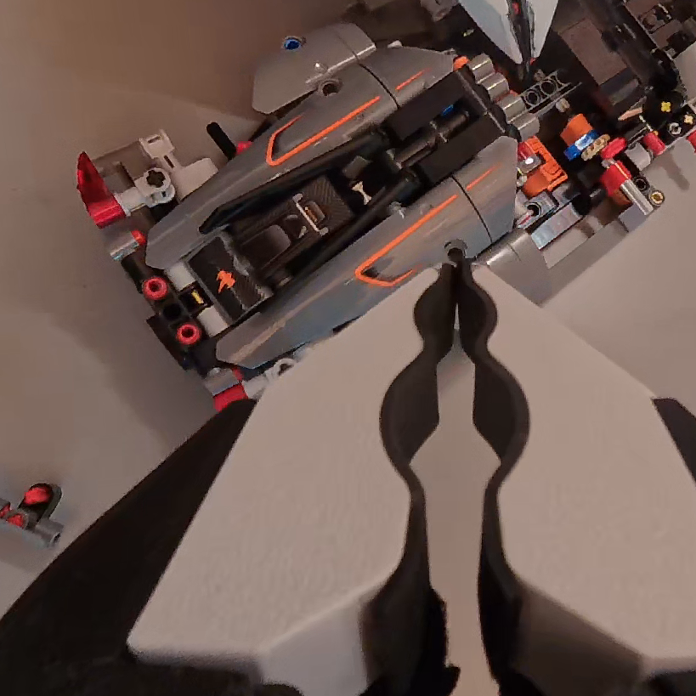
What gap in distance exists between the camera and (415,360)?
0.335 ft

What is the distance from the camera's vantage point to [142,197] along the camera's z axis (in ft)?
0.673

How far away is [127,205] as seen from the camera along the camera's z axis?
0.204m

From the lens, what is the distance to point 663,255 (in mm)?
268

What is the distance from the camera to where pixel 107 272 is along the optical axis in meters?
0.252

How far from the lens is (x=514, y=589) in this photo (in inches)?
2.72

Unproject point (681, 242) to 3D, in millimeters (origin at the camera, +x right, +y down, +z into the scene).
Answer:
(143, -46, 270)

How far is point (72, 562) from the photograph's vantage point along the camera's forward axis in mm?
77

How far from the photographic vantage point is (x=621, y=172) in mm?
246

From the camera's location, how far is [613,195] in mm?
262
